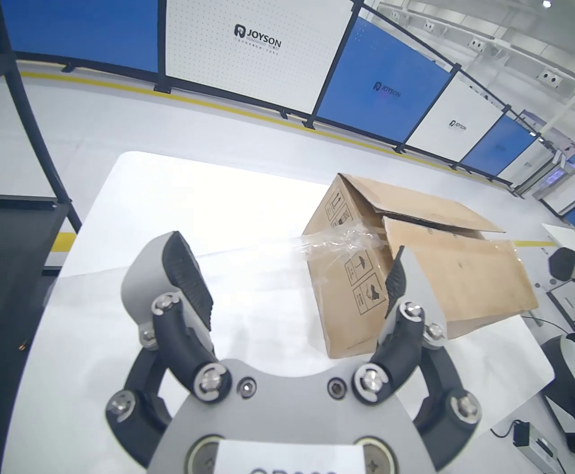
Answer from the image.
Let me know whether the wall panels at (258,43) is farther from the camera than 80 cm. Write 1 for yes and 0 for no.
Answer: 1
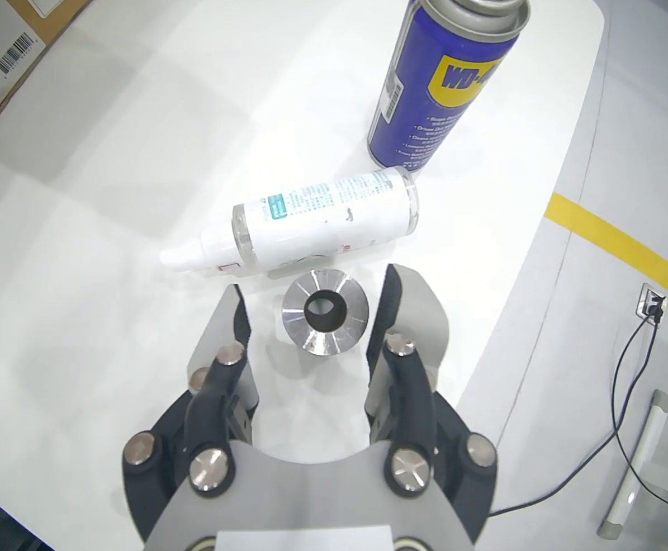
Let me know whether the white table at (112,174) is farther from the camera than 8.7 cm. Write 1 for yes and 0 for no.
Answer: 1
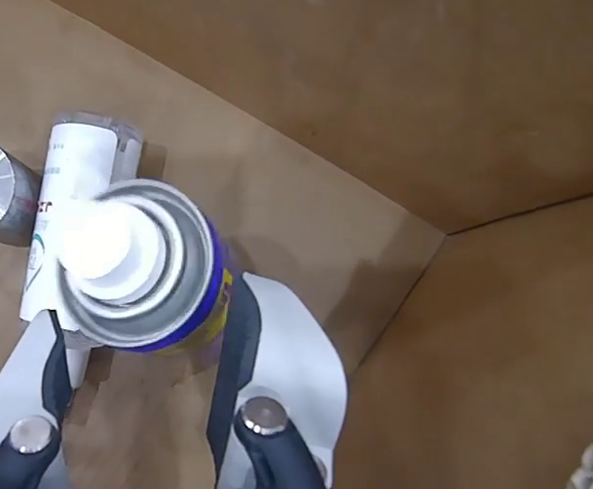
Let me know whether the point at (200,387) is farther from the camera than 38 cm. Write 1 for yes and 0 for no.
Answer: 0
